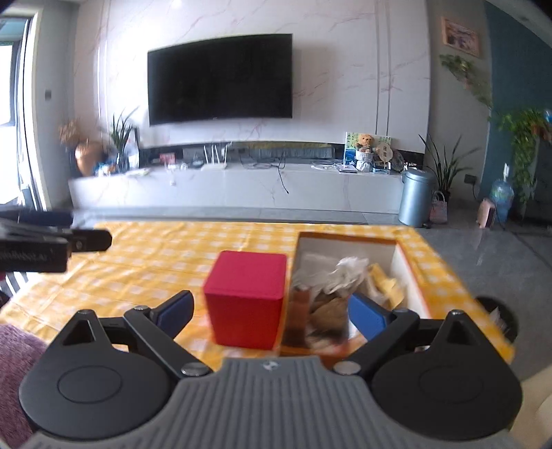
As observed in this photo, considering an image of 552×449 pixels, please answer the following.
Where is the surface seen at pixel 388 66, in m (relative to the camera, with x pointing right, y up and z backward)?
(0.944, 1.338, -1.619)

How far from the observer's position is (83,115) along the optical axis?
75.90 inches

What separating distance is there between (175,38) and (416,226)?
8.045 ft

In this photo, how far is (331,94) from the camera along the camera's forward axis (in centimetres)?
179.0

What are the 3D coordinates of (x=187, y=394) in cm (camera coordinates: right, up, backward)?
(-1.8, -3.4, -4.5)

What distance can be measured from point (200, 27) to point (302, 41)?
83.7 cm

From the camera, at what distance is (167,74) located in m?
1.695

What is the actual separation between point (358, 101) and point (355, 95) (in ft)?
0.178

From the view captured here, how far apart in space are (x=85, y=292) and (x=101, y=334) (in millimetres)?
583

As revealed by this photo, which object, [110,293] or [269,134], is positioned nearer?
[110,293]

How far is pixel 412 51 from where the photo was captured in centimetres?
151.6

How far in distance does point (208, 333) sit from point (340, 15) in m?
2.234

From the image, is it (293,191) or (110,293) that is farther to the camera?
(293,191)

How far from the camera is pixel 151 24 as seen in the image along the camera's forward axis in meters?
1.531

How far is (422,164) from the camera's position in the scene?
1.939 meters

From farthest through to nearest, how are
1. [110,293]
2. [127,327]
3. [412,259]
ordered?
[412,259]
[110,293]
[127,327]

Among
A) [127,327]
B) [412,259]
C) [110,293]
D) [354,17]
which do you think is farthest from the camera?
[354,17]

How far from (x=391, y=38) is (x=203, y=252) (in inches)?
85.02

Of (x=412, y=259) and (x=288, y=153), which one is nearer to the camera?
(x=412, y=259)

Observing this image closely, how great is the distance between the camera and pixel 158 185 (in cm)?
201.1

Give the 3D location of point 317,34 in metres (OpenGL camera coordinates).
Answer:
(0.360, 1.533, -1.558)

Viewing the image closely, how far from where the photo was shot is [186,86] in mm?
1742

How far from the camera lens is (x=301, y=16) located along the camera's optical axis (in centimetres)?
148.5
